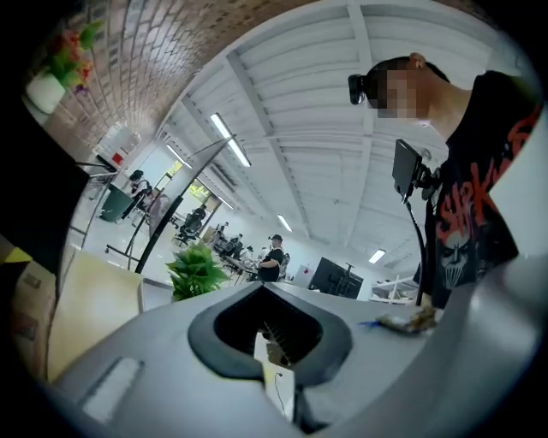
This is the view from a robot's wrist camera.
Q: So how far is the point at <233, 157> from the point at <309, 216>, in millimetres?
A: 2872
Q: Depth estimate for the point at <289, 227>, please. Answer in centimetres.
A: 472.0
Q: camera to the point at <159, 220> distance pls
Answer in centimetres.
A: 56.0
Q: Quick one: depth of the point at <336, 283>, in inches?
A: 92.4
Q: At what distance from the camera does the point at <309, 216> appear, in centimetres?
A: 405.8
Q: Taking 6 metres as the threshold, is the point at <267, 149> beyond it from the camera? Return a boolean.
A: False
